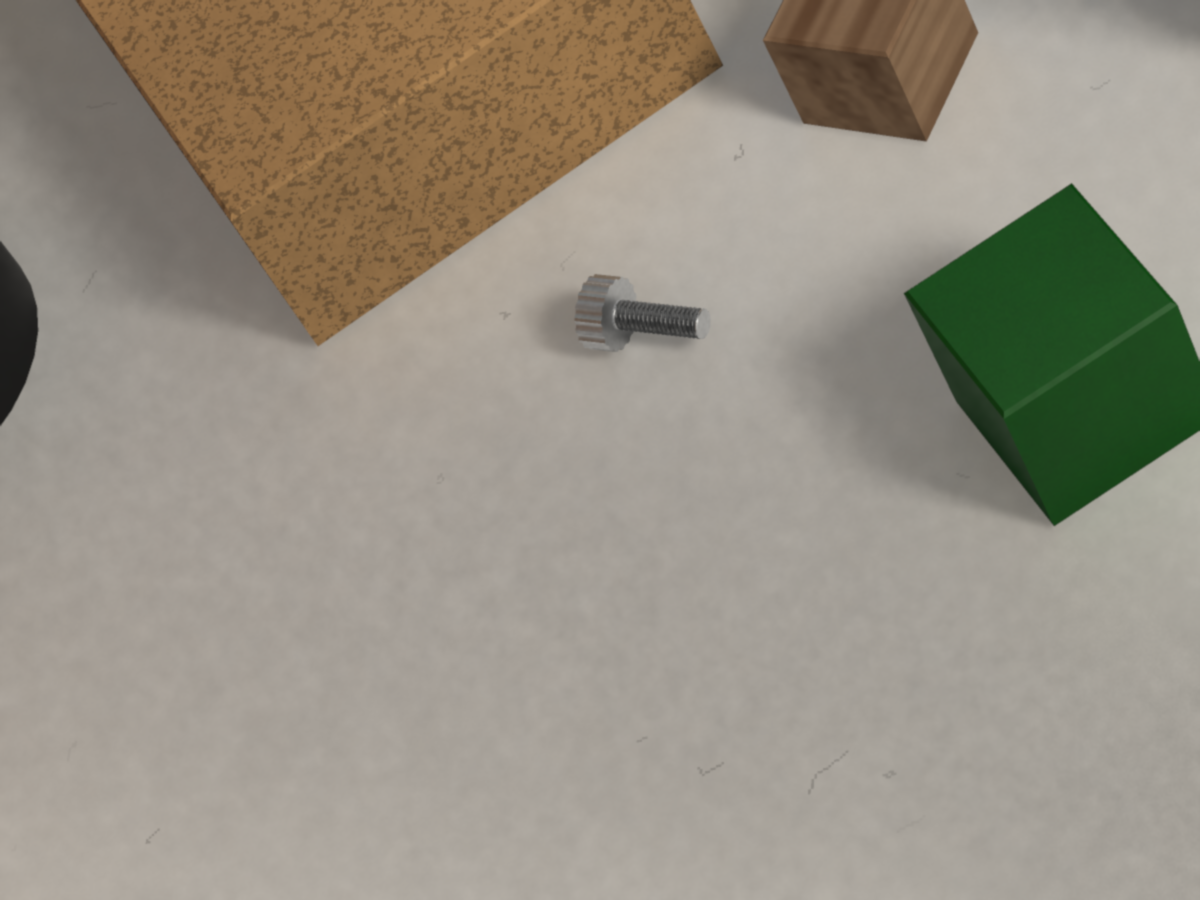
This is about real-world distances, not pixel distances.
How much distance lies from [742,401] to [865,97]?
65 mm

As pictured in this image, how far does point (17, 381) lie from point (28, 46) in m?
0.096

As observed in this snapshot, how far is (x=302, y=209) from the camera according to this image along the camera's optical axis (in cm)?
74.4

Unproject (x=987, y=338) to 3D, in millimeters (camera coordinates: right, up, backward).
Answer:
(67, 19, -668)

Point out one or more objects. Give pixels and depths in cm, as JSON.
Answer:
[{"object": "bolt", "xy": [624, 315], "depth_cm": 73.5}]

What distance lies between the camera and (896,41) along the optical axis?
2.383ft

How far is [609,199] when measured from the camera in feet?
2.511

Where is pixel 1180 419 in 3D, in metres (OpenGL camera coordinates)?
(0.102, 0.005, -0.680)

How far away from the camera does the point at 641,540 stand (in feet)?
2.346

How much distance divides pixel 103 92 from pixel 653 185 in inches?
5.47

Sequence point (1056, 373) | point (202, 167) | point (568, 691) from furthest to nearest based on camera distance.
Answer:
1. point (202, 167)
2. point (568, 691)
3. point (1056, 373)

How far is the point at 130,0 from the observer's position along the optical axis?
78.1 cm

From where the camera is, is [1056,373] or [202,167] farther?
[202,167]

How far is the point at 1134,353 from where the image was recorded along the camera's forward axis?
2.173ft

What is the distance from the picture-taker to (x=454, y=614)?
720mm

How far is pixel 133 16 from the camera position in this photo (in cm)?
77.8

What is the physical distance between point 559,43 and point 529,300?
5.0 cm

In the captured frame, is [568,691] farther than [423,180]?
No
